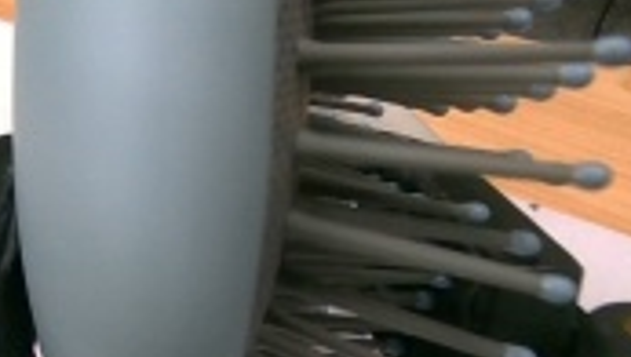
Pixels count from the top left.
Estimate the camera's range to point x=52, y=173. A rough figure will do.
0.06 metres
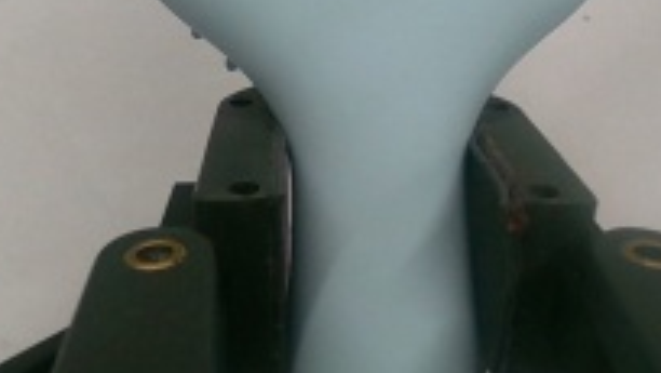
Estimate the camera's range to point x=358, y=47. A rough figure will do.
0.08 metres
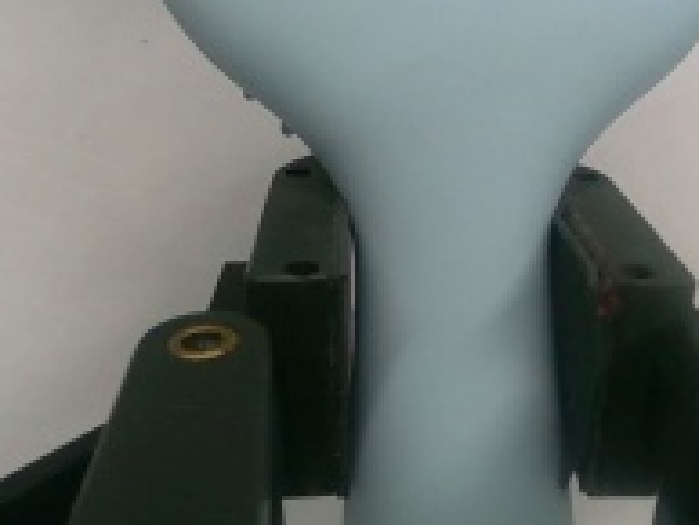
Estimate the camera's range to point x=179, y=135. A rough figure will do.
0.18 metres
